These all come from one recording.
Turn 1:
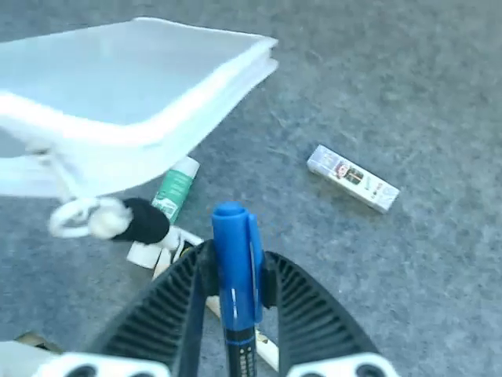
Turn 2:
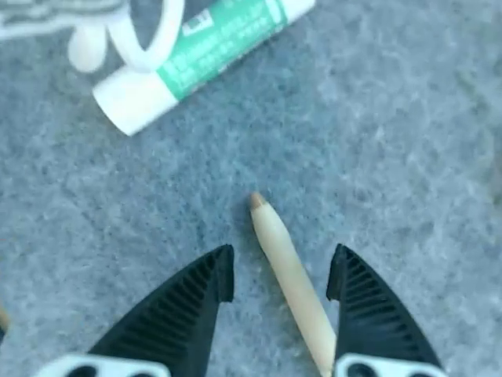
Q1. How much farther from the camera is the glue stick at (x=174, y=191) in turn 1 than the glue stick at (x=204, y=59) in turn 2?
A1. 12.6 centimeters.

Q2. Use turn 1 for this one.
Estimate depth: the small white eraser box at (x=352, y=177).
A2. Approximately 22.4 centimeters.

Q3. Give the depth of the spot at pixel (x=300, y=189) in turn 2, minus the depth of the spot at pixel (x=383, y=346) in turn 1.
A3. -7.7 centimeters.

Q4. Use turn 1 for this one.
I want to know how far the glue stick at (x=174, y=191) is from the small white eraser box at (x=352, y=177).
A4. Approximately 11.8 centimeters.

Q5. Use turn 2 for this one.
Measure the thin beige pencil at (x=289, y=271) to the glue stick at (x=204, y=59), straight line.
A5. Approximately 7.8 centimeters.

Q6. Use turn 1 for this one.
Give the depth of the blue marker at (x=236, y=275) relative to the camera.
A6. Approximately 12.1 centimeters.

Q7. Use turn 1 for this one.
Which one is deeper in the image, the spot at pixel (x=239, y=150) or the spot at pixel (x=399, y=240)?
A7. The spot at pixel (x=239, y=150).

